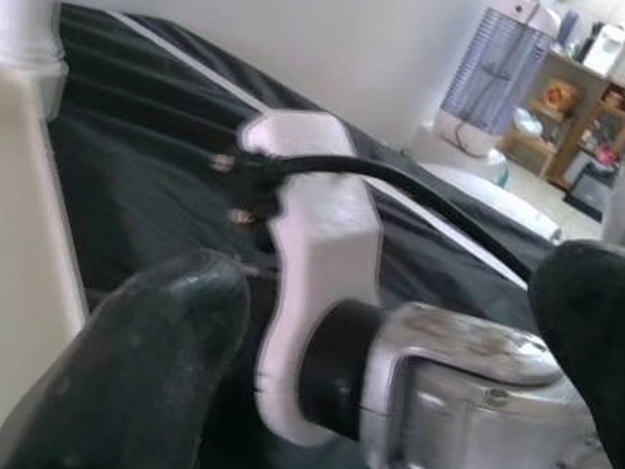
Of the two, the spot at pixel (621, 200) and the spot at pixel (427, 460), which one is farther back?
The spot at pixel (621, 200).

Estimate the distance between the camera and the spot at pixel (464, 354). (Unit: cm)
About 18.5 centimetres.

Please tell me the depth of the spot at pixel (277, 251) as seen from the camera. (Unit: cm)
About 22.1 centimetres.

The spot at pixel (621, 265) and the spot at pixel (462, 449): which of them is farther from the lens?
The spot at pixel (462, 449).

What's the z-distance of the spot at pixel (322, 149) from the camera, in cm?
About 21.1 centimetres.

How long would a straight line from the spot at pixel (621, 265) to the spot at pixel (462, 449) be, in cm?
About 12.0 centimetres.

